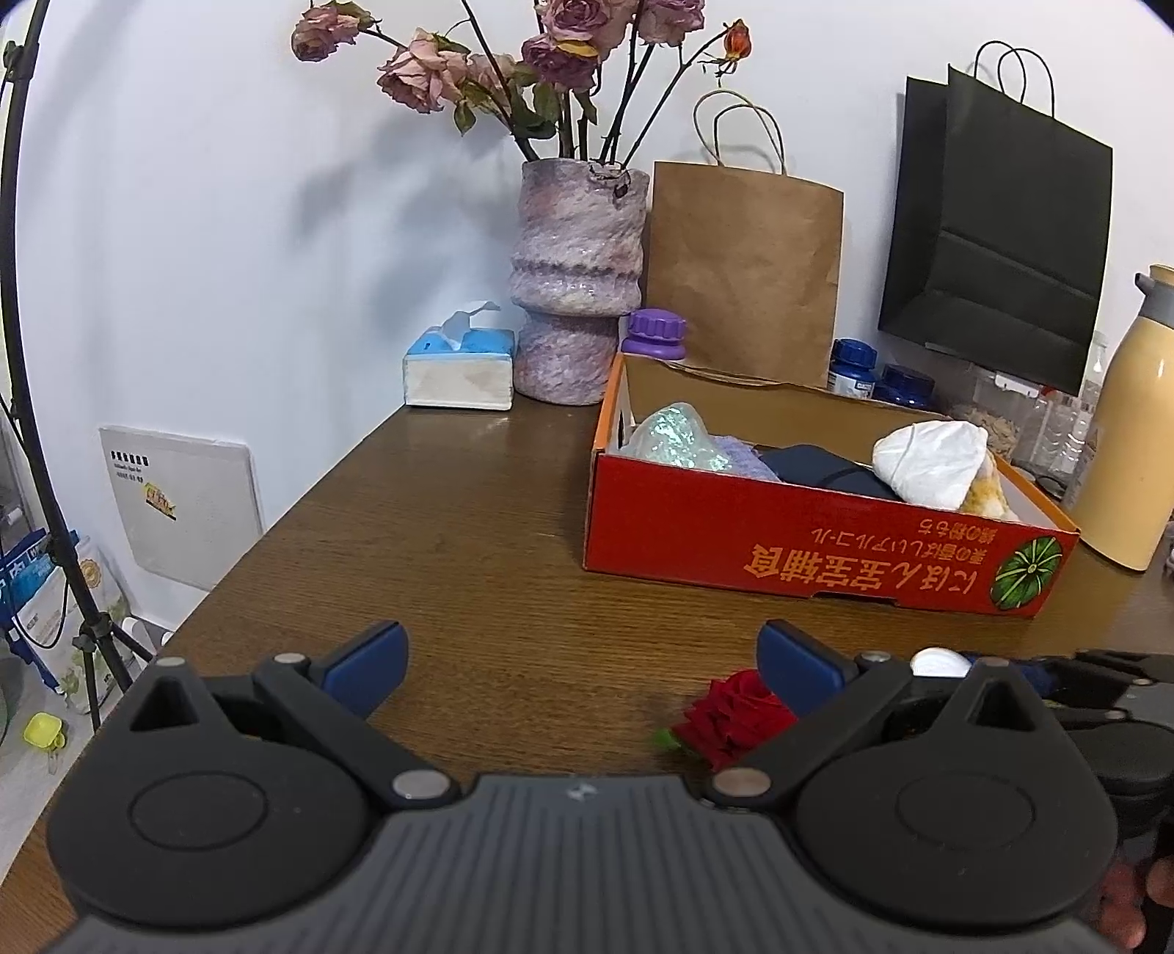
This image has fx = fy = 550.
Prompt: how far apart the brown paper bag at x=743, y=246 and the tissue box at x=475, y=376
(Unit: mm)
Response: 291 millimeters

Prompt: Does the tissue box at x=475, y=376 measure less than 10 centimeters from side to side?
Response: yes

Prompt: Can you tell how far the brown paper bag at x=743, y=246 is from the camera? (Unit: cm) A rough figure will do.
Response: 49 centimeters

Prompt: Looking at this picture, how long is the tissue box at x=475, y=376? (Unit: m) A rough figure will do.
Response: 0.10 meters

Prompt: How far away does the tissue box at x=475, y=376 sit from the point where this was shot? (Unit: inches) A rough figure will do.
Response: 19 inches

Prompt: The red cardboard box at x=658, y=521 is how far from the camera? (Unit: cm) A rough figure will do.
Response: 27 centimeters

